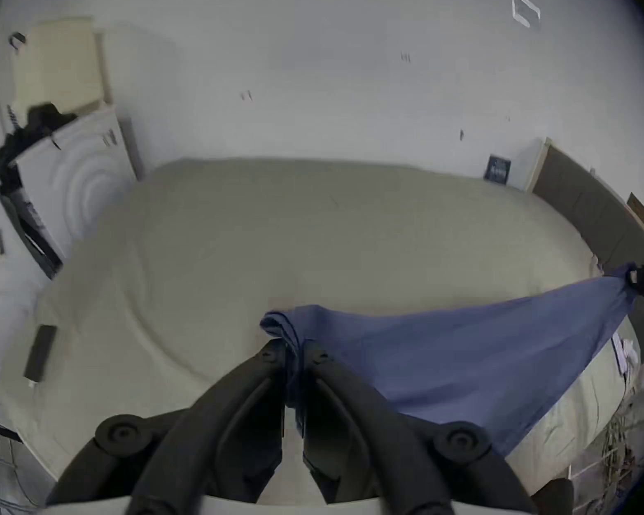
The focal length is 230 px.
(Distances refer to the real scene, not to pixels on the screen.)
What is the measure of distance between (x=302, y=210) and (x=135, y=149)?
1.028 m

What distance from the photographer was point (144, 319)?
34.5cm

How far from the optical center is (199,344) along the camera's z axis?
337 mm

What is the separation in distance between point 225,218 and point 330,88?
67.9 cm

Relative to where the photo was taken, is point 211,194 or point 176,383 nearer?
point 176,383

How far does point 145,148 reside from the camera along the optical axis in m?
0.870

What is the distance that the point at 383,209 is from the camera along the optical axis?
673 millimetres

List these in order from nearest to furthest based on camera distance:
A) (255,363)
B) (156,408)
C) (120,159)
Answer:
1. (255,363)
2. (156,408)
3. (120,159)

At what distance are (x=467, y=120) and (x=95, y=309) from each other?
1.494m

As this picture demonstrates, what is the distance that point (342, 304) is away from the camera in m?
0.424

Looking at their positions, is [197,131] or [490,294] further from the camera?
[197,131]

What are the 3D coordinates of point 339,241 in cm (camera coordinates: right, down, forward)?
(4.1, -3.8, 55.2)

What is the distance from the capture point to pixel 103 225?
20.41 inches

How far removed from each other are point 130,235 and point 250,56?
800 millimetres

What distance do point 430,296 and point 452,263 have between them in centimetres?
14.2

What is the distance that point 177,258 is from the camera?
0.463 m

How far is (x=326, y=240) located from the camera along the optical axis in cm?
55.1

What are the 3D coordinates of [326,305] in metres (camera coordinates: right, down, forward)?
(0.009, 0.087, 0.419)

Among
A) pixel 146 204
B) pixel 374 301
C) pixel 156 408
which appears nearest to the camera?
pixel 156 408

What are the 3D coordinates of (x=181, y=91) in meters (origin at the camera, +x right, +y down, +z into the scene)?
(-0.591, -0.725, 0.713)

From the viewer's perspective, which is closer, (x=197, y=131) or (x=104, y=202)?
(x=104, y=202)

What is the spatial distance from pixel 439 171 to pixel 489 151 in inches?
13.22

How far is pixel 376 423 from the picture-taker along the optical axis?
5.6 centimetres
